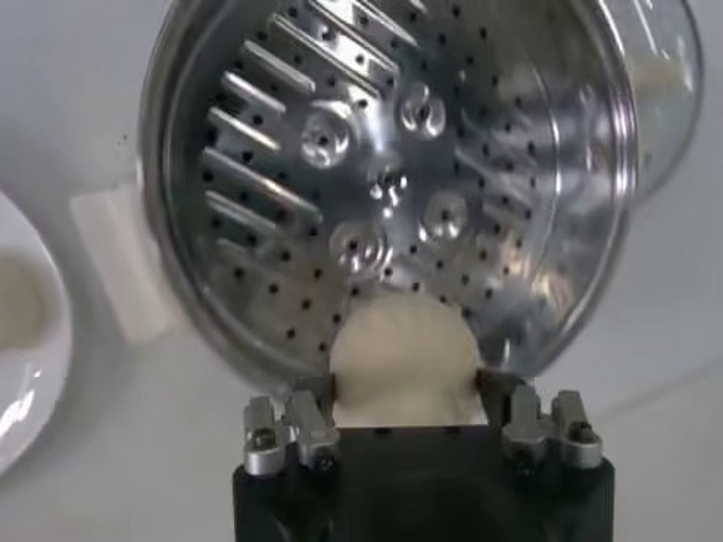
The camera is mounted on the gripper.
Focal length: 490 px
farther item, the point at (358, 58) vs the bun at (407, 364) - The point at (358, 58)
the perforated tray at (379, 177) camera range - 31.8 cm
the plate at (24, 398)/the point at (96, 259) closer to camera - The point at (96, 259)
